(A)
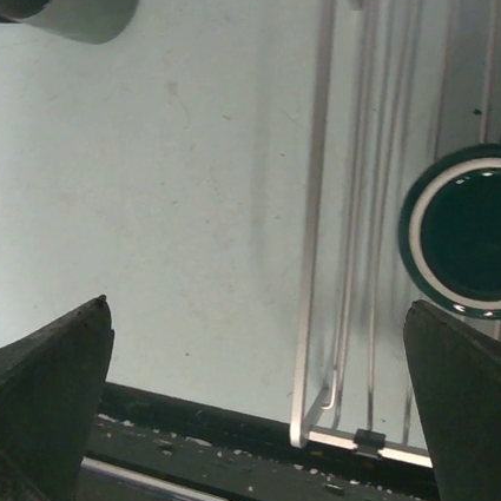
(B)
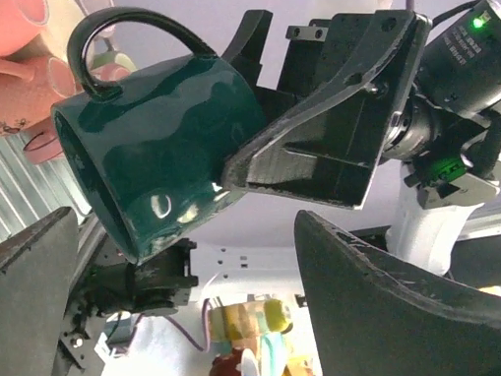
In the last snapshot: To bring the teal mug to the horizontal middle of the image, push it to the right.
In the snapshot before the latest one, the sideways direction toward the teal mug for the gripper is right.
